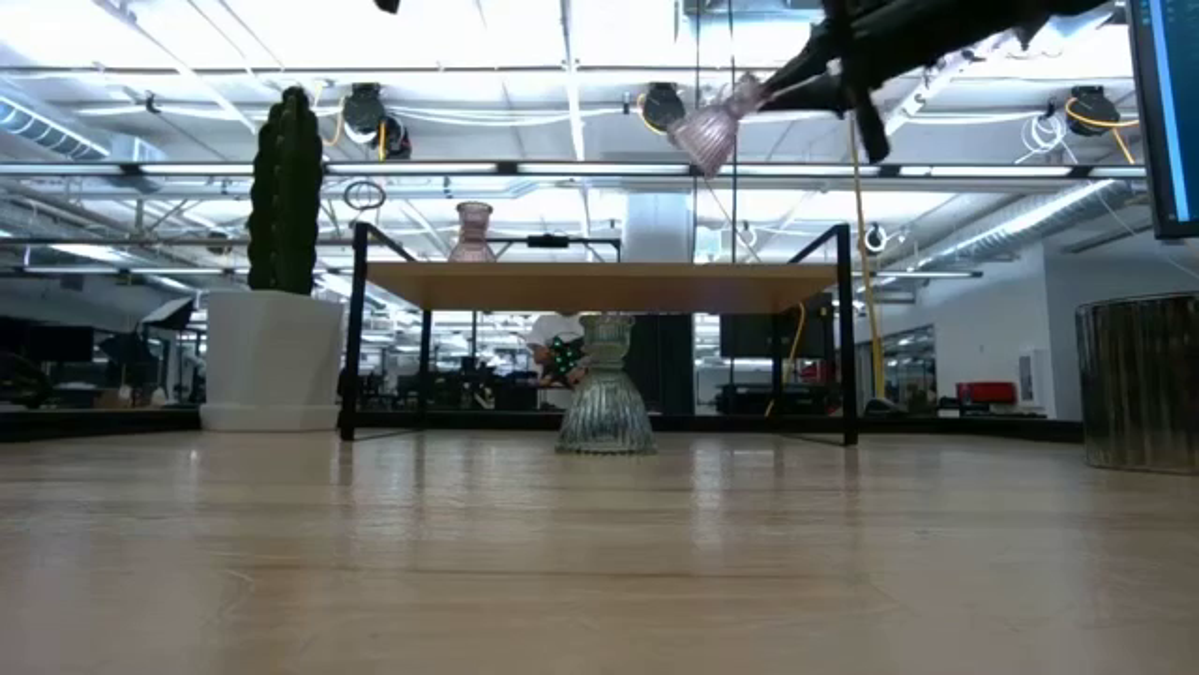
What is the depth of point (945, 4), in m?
0.47
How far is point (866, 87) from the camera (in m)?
0.53
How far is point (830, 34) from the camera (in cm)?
50.3
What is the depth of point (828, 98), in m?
0.53
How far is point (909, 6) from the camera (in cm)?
48.3
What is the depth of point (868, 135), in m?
0.54
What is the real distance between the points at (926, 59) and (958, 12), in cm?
3.7
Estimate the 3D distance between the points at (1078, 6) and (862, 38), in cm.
15.6
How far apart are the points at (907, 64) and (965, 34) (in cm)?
4.3
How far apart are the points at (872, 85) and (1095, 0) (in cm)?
16.1
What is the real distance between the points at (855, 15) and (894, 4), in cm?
3.8
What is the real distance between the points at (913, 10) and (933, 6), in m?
0.02
